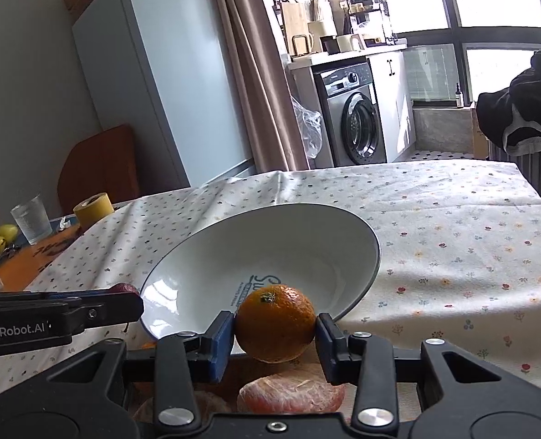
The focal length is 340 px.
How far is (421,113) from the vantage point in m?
2.462

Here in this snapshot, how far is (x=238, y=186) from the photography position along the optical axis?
54.2 centimetres

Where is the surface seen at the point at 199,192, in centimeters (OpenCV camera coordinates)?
(-12.8, -4.9, 60.3)

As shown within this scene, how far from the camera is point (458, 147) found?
2325 millimetres

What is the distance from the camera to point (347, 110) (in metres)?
1.753

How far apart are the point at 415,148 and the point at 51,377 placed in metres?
2.894

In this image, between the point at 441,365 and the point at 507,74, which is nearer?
the point at 441,365

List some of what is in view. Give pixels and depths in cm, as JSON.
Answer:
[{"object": "yellow tape roll", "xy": [93, 209], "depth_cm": 59.2}, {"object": "plate", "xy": [290, 238], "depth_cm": 33.4}]

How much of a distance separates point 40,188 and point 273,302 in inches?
55.95

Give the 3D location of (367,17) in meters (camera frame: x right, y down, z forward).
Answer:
(0.778, -1.666, 2.337)

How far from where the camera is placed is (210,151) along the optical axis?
1.177 m

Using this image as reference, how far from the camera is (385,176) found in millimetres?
460

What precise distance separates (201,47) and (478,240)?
1.125 m

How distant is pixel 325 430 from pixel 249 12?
1.375m

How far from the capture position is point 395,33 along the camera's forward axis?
2340mm

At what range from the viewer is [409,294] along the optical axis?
24.5cm

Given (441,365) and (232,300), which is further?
(232,300)

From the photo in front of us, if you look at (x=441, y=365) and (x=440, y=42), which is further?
(x=440, y=42)
